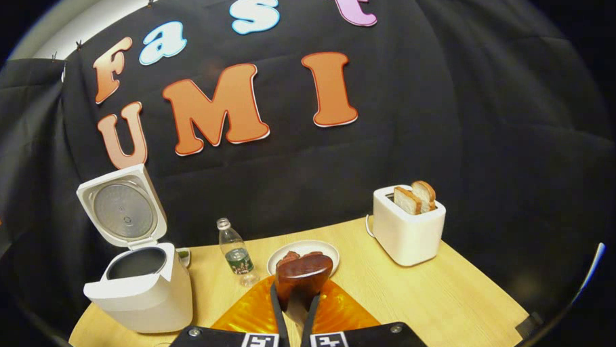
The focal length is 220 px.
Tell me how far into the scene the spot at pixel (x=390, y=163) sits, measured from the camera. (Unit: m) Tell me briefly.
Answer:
Its depth is about 0.809 m.
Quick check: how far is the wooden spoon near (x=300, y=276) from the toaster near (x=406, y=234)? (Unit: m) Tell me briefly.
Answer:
About 0.395 m.
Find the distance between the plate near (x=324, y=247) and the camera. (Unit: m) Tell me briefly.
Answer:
About 0.591 m from the camera.
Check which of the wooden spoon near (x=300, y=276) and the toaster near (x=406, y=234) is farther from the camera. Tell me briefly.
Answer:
The toaster is the farther one.
